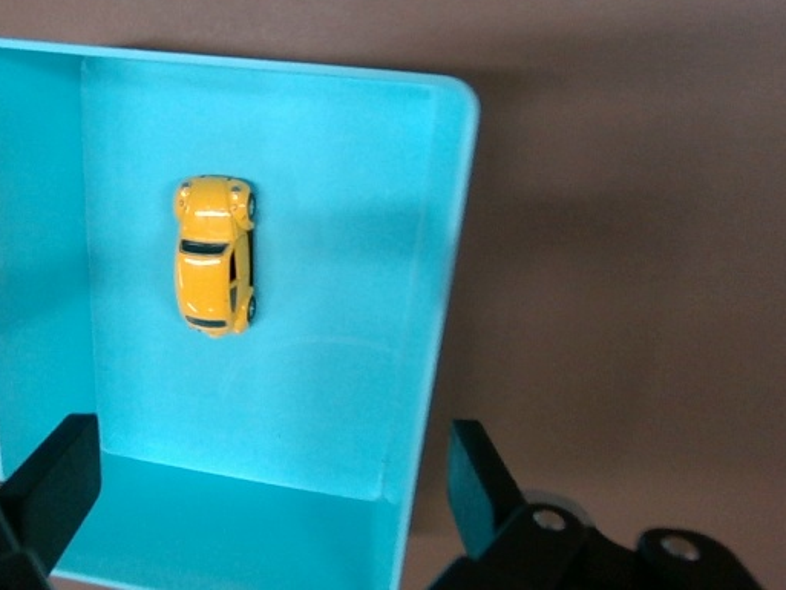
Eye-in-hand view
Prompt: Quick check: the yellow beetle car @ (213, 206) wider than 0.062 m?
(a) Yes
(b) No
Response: (b)

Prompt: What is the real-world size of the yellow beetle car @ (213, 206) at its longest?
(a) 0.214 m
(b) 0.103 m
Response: (b)

